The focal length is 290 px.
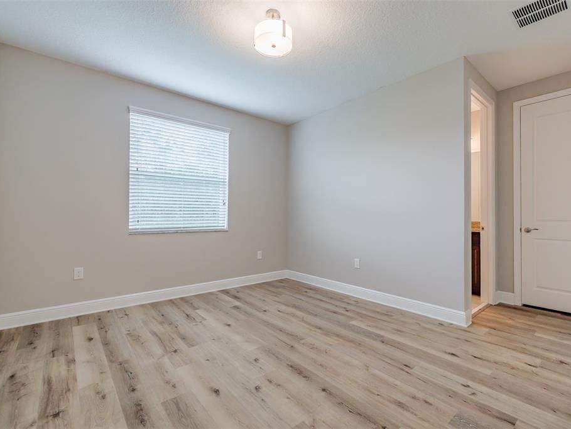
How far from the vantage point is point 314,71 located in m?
3.10

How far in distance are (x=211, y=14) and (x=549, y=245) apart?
4120 mm

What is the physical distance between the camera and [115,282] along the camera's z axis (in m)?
3.33

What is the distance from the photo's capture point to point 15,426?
4.87 feet

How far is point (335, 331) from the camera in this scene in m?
2.63

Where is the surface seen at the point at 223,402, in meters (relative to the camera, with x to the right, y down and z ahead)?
(-0.35, 1.07, 1.65)

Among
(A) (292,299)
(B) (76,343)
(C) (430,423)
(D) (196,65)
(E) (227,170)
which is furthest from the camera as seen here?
(E) (227,170)

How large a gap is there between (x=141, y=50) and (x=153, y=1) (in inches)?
28.7

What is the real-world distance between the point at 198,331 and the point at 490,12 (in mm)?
3576

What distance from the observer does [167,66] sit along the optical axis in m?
3.08

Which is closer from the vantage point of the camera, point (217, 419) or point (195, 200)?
point (217, 419)

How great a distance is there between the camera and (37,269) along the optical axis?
291cm

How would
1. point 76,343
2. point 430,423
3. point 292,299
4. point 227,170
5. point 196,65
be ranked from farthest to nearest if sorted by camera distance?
1. point 227,170
2. point 292,299
3. point 196,65
4. point 76,343
5. point 430,423

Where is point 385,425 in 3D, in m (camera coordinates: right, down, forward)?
(0.51, 1.07, 1.44)

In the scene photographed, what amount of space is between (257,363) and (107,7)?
290cm

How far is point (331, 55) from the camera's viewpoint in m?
2.78

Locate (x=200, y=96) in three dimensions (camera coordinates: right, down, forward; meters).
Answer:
(-1.13, -1.57, 3.85)

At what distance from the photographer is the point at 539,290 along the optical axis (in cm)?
317

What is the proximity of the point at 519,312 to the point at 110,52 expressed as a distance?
5036mm

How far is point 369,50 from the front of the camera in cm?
268

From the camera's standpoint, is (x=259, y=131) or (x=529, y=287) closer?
(x=529, y=287)

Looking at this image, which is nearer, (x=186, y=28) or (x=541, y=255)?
(x=186, y=28)

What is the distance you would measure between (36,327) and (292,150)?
389 centimetres
